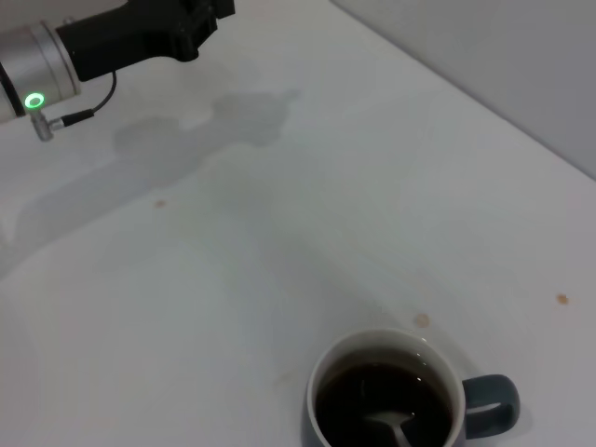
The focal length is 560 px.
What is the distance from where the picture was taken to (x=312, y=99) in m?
0.570

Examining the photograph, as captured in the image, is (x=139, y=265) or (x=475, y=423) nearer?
(x=475, y=423)

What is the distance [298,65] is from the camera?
0.606 meters

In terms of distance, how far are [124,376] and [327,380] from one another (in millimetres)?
157

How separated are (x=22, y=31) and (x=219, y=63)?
0.922 ft

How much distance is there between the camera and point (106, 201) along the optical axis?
49.7cm

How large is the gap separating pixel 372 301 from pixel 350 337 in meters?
0.113

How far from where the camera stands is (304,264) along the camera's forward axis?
17.43 inches

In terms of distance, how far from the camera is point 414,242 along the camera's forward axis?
1.475 feet

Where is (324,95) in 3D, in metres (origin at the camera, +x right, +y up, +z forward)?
(0.020, 0.131, 0.572)

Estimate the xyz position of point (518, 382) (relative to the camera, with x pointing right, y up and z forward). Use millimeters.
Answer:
(141, -104, 375)

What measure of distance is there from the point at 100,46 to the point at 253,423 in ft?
0.864

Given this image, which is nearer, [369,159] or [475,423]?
[475,423]

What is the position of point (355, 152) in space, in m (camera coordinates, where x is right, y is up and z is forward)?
(0.047, 0.067, 0.518)

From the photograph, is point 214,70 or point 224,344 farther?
point 214,70

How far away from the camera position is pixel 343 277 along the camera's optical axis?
1.418 feet

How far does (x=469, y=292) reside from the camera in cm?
41.8

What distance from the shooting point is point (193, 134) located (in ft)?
1.790

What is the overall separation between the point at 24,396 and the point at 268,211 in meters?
0.224

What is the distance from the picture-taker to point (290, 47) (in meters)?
0.628

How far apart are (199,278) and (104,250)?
0.087 metres
